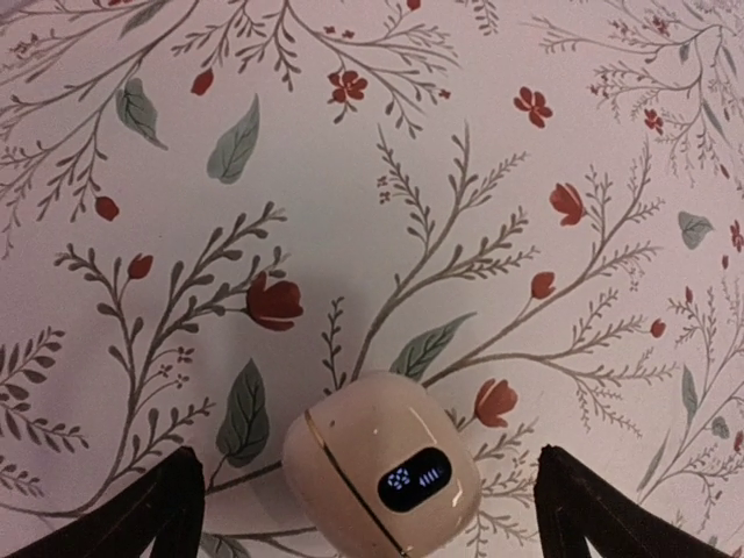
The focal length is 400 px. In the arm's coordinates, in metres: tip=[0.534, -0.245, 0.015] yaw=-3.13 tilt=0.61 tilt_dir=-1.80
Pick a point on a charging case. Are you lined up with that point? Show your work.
Charging case: at (384, 465)
Going straight down, the gripper lands at: (369, 474)
Offset right in the image ≈ 0.002 m
Offset up in the image ≈ 0.005 m
Image right, in the arm's axes = (cos(yaw), sin(yaw)) = (cos(-3.13), sin(-3.13)) = (-1.000, -0.012)
Image up, in the arm's axes = (-sin(yaw), cos(yaw)) = (0.012, -1.000)
Move = offset right × image right + offset up × image up = 0.002 × (-1.000, -0.012) + 0.005 × (0.012, -1.000) = (-0.002, -0.005) m
New position = tip + move = (0.534, -0.245) + (-0.002, -0.005) = (0.532, -0.250) m
Distance to move = √((-0.002)² + (-0.005)²) = 0.005 m
Lined up (within 0.02 m)? 0.005 < 0.02, so yes
